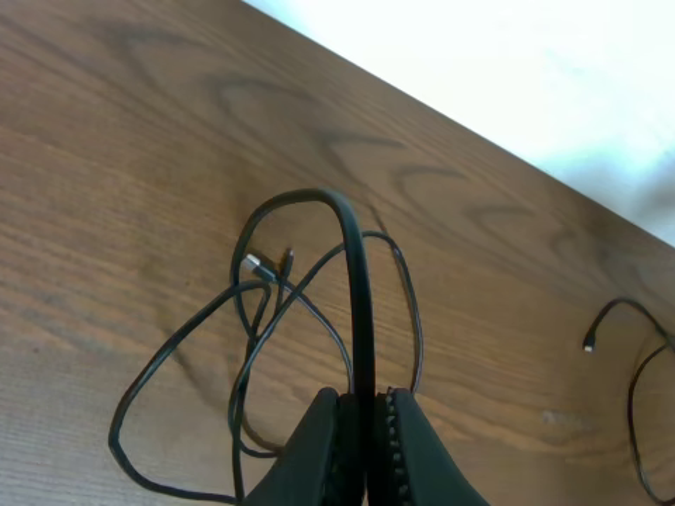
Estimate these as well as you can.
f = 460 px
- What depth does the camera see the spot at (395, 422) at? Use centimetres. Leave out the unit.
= 7.8
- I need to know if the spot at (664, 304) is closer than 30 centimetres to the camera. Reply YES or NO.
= NO
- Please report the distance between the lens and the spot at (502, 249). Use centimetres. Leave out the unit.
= 53.9
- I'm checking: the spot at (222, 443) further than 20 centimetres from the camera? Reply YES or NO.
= YES
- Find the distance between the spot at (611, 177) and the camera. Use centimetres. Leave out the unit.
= 57.3
